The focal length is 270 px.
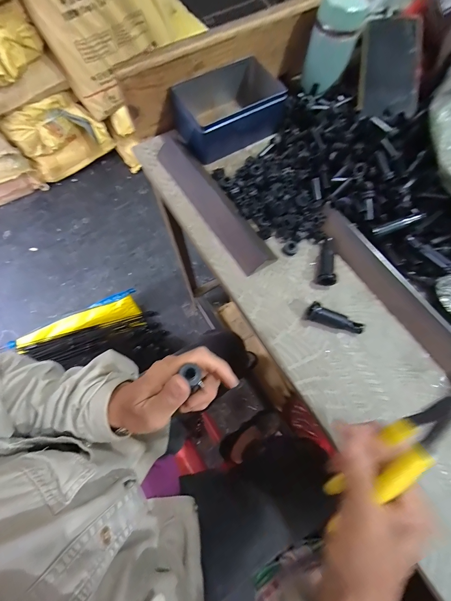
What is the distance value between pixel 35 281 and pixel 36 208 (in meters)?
0.437

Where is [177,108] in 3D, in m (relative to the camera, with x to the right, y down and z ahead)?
(-0.074, -0.299, 0.417)

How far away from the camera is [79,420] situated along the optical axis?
26.0 centimetres

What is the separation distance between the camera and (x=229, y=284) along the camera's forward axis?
34.4 cm

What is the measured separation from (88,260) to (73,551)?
127.3cm

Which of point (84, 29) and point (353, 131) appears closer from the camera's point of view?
point (353, 131)

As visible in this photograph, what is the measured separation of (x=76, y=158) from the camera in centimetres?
140.8

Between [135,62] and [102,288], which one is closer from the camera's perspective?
[135,62]

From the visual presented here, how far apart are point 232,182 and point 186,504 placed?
46.9 cm

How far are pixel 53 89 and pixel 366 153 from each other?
4.753 ft

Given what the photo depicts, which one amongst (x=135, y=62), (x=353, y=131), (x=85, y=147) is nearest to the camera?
(x=135, y=62)

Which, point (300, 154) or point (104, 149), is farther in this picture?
point (104, 149)

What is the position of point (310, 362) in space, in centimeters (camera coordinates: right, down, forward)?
(10.0, 7.3, 31.5)

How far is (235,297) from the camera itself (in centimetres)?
34.0

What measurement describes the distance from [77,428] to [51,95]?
1.528 m

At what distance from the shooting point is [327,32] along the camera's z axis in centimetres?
39.5

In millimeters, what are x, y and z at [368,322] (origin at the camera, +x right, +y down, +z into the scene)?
(177, 28, 334)

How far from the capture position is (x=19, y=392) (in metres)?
0.285

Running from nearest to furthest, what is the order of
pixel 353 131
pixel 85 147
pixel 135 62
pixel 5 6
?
pixel 135 62 → pixel 353 131 → pixel 5 6 → pixel 85 147

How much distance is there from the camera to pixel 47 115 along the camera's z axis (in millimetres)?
1207

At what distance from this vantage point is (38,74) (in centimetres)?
112.1

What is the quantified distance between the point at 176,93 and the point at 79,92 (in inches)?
44.27

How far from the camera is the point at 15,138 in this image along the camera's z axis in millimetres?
1223
